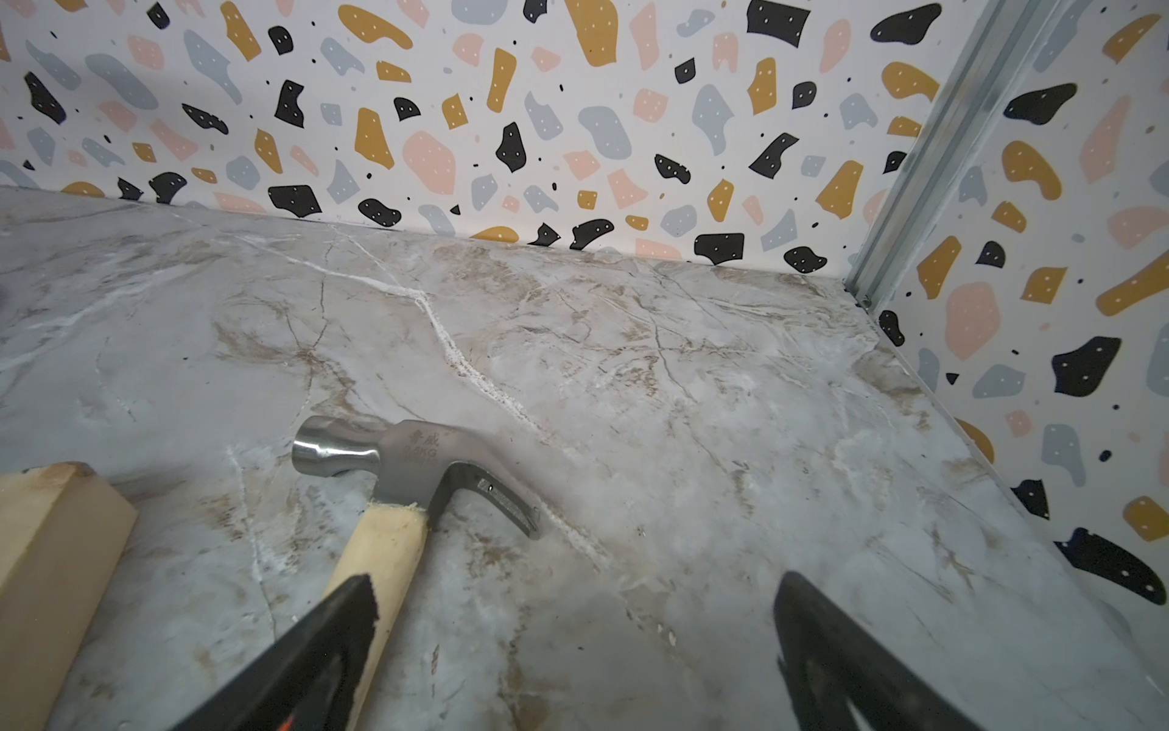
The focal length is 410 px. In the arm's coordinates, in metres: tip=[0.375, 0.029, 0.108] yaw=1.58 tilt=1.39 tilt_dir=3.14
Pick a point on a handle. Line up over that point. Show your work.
Handle: pixel (383, 552)
Going straight down, the gripper lands at: (556, 728)
Gap right in the picture ≈ -0.077 m
Gap up in the picture ≈ 0.047 m
Picture right, in the arm's axes = (cos(yaw), sin(yaw)) = (cos(1.58), sin(1.58)) = (-0.009, 1.000)
Picture up, in the arm's axes = (-sin(yaw), cos(yaw)) = (-1.000, -0.009)
Move = gap right × picture right + gap up × picture up = -0.077 × (-0.009, 1.000) + 0.047 × (-1.000, -0.009) = (-0.046, -0.077) m
Target = tip + move = (0.375, 0.029) + (-0.046, -0.077) = (0.329, -0.048) m
Distance to move = √((-0.046)² + (-0.077)²) = 0.090 m
Lined up before the move (within 0.02 m)? 0.090 ≥ 0.02, so no
